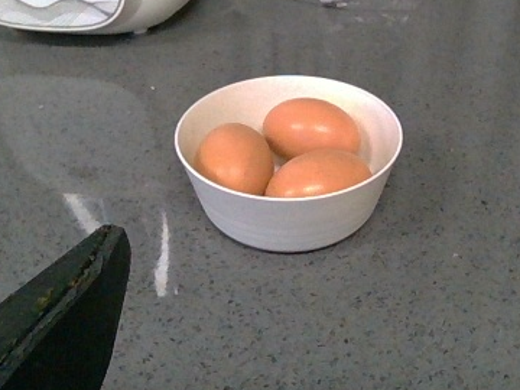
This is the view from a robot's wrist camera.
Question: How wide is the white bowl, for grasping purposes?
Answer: 0.107 m

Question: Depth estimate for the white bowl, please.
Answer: 0.266 m

